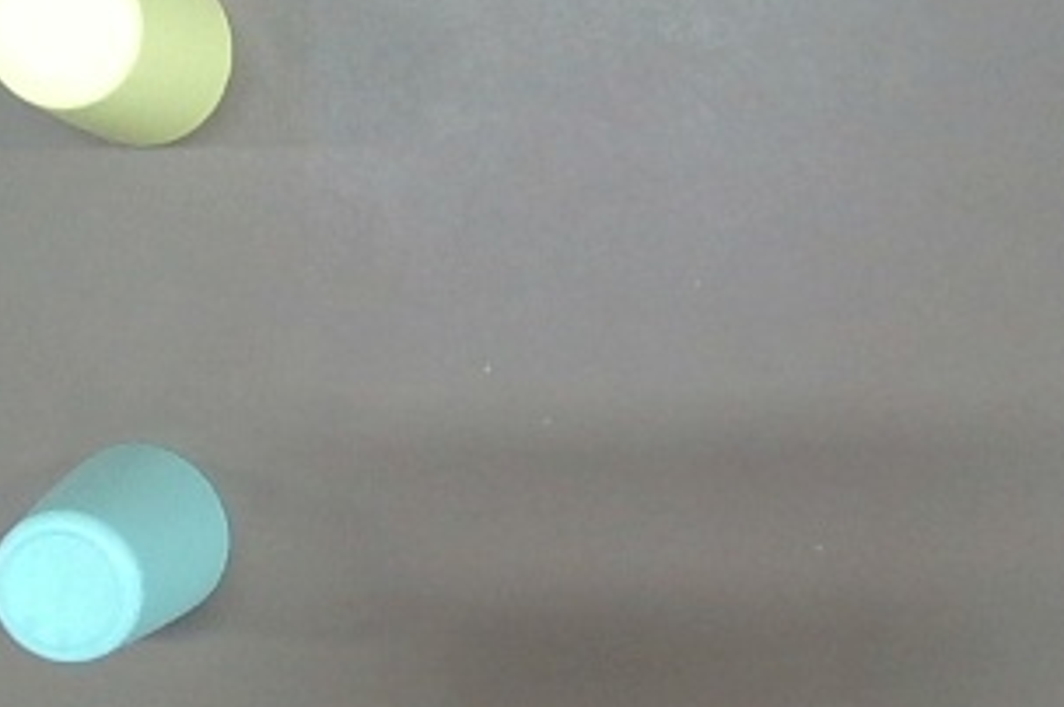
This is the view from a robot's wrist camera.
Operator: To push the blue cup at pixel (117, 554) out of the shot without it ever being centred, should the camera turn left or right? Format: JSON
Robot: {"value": "right"}
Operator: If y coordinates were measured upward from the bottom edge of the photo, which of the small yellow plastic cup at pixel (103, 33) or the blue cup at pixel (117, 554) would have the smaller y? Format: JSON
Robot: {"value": "the blue cup"}
